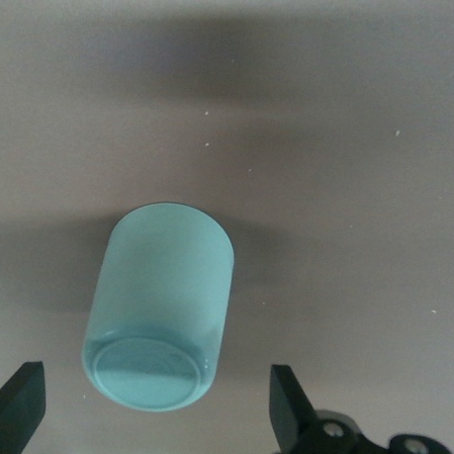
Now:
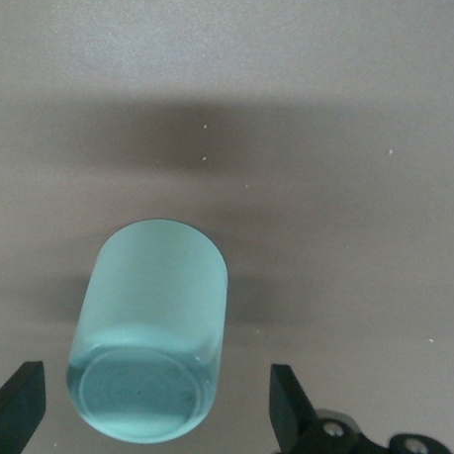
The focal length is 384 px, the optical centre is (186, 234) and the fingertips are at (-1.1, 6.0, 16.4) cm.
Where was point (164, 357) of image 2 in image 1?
[168, 346]
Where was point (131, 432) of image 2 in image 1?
[141, 403]
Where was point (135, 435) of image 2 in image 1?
[144, 405]
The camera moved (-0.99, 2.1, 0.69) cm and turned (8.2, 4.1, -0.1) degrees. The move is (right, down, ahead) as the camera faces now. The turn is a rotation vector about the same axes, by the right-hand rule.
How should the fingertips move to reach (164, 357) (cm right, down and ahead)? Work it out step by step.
Same point in image 1: (168, 346)
Lens distortion: small
Corrected for the turn = (168, 346) rotated by (-8.2, -4.1, 0.1) degrees = (138, 410)
Parallax in y = 410 − 357 = 53 px
Pixels from centre = 410 − 234 = 176 px
Depth = (focal length × move down − pixels from centre × move ahead) ÷ parallax = (384 × 2.1 − 176 × 0.69) ÷ 53 = (806.4 − 121.44) ÷ 53 = 684.96 ÷ 53 = 12.9 cm
Right of the camera = (x − centre x) × depth ÷ focal length = (164 − 186) × 12.9 ÷ 384 = -0.7 cm
Down from the camera = (y − centre y) × depth ÷ focal length = (357 − 234) × 12.9 ÷ 384 = 4.1 cm
Offset = (right, down, depth) − fingertips = (-0.7, 4.1, 12.9) − (-1.1, 6.0, 16.4) = (0.4, -1.9, -3.5) cm
Between the fingers? no
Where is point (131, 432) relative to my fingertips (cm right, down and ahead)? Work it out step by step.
Same point in image 1: (141, 403)
Lens distortion: small
Corrected for the turn = (141, 403) rotated by (-8.2, -4.1, 0.1) degrees = (108, 476)
Parallax in y = 476 − 432 = 44 px
Pixels from centre = 476 − 234 = 242 px
Depth = (focal length × move down − pixels from centre × move ahead) ÷ parallax = (384 × 2.1 − 242 × 0.69) ÷ 44 = (806.4 − 166.98) ÷ 44 = 639.42 ÷ 44 = 14.5 cm
Right of the camera = (x − centre x) × depth ÷ focal length = (131 − 186) × 14.5 ÷ 384 = -2.1 cm
Down from the camera = (y − centre y) × depth ÷ focal length = (432 − 234) × 14.5 ÷ 384 = 7.5 cm
Offset = (right, down, depth) − fingertips = (-2.1, 7.5, 14.5) − (-1.1, 6.0, 16.4) = (-1.0, 1.5, -1.9) cm
Between the fingers? maybe
